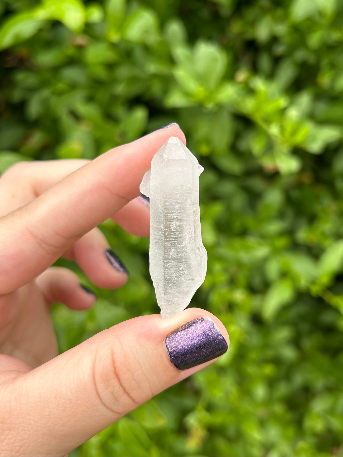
Input: Is pixel (310,353) or is the green leaf @ (209,63) the farther one from the camera? Answer in a sentence.
Output: In terms of distance to the camera, between pixel (310,353) and the green leaf @ (209,63) the larger belongs to pixel (310,353).
Input: Quick one: depth of pixel (244,53)? Answer in a sentence.
Output: Measured from the camera, pixel (244,53) is 0.505 m away.
Input: From this vantage point, how far off is pixel (204,125)? Answer in a sentence.
Output: Pixel (204,125) is at a depth of 0.445 m.
Input: Please report the distance between the lens and pixel (53,283). Answer in a sentence.
Output: From the viewpoint of this photo, pixel (53,283) is 0.417 m away.
